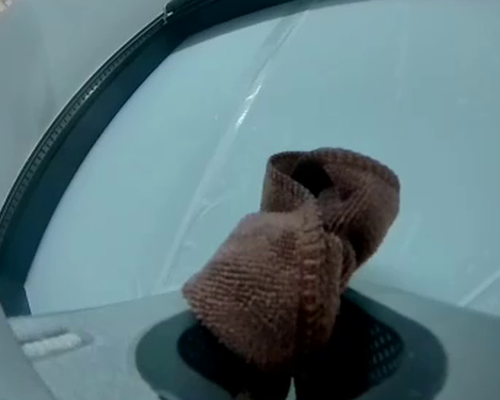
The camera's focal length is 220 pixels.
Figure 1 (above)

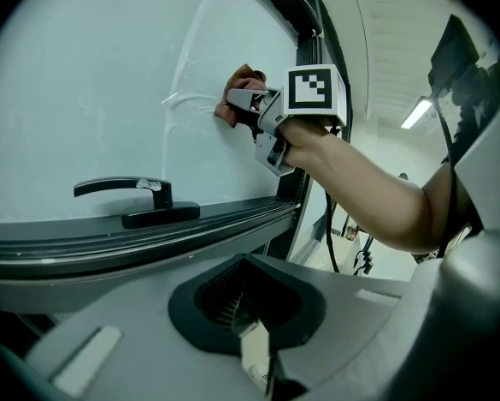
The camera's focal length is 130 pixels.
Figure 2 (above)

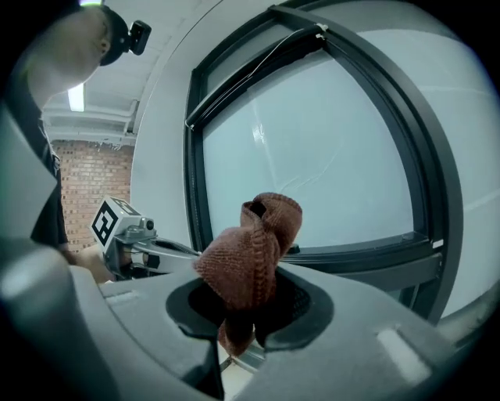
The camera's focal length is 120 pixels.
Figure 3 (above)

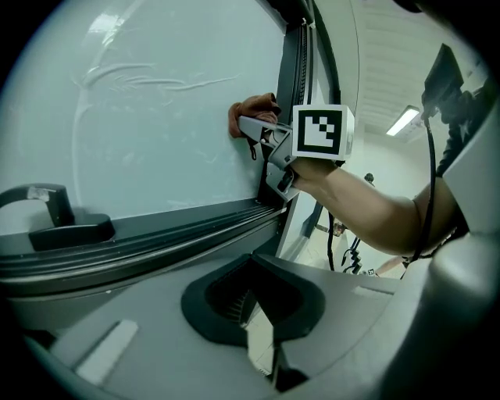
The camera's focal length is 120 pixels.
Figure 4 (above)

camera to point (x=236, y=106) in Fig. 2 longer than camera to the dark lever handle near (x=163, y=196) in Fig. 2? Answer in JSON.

{"answer": true}

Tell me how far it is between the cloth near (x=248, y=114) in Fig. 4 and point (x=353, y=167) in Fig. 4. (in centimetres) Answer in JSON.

{"answer_cm": 311.4}

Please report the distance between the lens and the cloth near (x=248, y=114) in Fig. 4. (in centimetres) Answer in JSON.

{"answer_cm": 18.9}

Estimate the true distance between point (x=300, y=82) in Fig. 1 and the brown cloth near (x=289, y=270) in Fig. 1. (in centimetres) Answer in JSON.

{"answer_cm": 20.7}

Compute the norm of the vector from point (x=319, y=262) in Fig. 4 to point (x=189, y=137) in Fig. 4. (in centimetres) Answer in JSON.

{"answer_cm": 205.7}

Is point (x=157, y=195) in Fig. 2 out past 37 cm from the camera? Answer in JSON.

{"answer": false}

